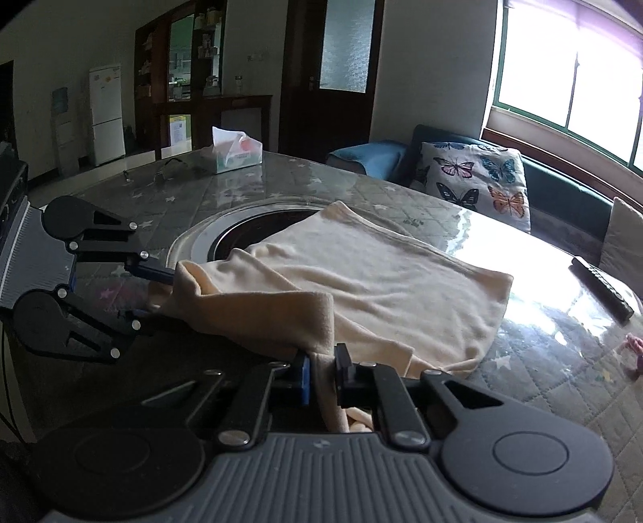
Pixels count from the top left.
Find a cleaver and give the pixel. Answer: I can't spot any cleaver.
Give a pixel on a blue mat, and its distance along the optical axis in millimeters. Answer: There isn't a blue mat in this view.
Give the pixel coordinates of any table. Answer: [543, 386]
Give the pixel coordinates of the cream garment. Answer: [362, 274]
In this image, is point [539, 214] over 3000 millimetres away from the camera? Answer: No.
